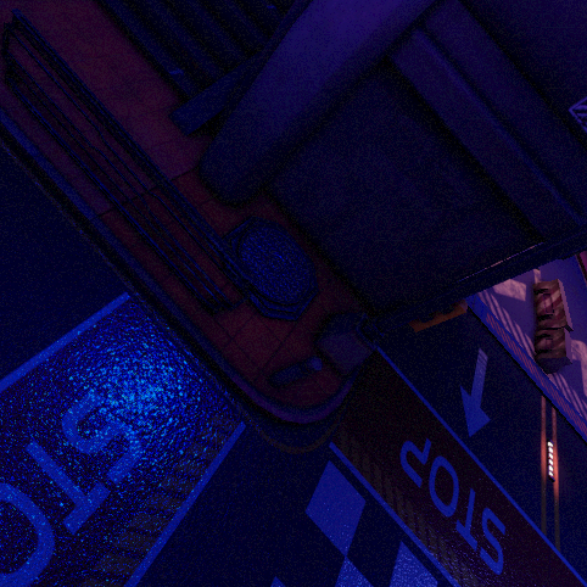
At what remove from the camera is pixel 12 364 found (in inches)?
171

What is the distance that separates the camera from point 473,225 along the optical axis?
6.84 metres

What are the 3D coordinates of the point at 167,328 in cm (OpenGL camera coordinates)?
(-192, -51, -577)

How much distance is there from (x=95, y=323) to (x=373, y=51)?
5.24 meters

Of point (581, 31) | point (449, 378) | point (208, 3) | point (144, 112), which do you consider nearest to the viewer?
point (581, 31)

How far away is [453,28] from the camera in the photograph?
5573mm

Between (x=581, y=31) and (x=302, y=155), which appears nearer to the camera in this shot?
(x=581, y=31)

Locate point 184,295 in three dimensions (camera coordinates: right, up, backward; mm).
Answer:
(-1720, -17, -5958)

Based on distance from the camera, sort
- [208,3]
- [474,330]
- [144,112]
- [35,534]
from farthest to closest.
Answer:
[474,330], [208,3], [144,112], [35,534]

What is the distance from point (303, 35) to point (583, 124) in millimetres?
4172

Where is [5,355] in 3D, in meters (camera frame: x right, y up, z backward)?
(-3.39, -0.72, -4.33)

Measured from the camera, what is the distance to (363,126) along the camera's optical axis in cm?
666

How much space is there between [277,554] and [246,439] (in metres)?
1.48

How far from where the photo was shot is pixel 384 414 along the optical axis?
7.97 meters

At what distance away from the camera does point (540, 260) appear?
5.09 meters

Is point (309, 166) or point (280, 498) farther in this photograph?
point (309, 166)

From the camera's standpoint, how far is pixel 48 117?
564cm

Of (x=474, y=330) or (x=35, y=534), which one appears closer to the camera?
(x=35, y=534)

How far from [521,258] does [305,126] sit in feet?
11.5

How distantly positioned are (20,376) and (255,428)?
3281 millimetres

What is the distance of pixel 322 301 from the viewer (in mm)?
7909

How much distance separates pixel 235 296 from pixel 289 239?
1.94 metres

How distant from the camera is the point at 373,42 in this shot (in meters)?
5.00
